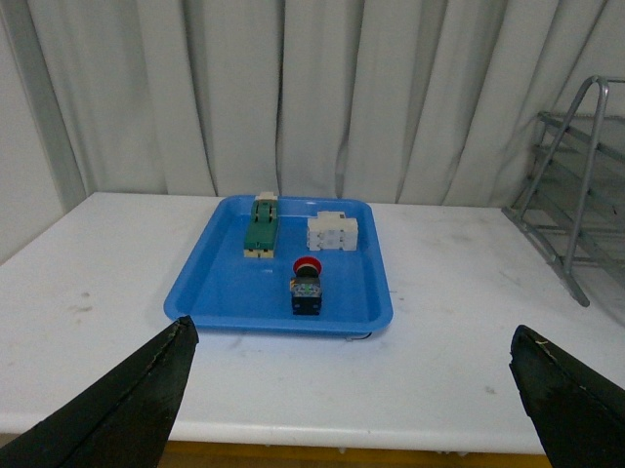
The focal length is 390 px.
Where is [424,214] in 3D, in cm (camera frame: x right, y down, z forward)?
(21.0, -4.8, 72.9)

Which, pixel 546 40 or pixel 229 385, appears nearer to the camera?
pixel 229 385

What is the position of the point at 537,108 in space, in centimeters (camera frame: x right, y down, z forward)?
(37.2, -21.7, 63.7)

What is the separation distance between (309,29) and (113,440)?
622 mm

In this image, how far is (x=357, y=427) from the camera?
35.8 centimetres

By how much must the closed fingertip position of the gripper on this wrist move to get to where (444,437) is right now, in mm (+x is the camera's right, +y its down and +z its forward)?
(113, 160, 252)

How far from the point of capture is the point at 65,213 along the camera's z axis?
2.289ft

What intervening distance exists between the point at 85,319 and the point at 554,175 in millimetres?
716

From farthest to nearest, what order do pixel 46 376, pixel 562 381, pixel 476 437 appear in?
pixel 46 376 → pixel 476 437 → pixel 562 381

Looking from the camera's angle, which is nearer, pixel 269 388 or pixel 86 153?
pixel 269 388

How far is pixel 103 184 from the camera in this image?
0.747 meters

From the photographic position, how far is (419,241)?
0.644m

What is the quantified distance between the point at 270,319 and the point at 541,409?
0.361 meters

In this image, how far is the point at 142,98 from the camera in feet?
2.139

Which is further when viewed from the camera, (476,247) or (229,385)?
(476,247)

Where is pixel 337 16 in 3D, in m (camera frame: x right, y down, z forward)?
(0.037, -0.332, 0.572)

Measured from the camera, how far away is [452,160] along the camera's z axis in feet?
2.287

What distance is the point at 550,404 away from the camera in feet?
0.275

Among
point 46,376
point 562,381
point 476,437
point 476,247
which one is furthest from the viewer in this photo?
point 476,247

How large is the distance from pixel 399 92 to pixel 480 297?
0.344 m

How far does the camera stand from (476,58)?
60.6 centimetres

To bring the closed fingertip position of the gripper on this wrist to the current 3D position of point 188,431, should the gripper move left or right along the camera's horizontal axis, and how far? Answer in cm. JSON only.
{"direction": "left", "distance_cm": 12.2}

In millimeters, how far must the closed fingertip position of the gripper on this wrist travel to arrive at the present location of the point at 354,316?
390

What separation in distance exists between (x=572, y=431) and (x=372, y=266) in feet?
1.502

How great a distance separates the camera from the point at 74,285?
0.524m

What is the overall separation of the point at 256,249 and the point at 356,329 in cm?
21.5

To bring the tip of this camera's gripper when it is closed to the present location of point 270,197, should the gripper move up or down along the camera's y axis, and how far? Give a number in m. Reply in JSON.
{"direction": "up", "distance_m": 0.092}
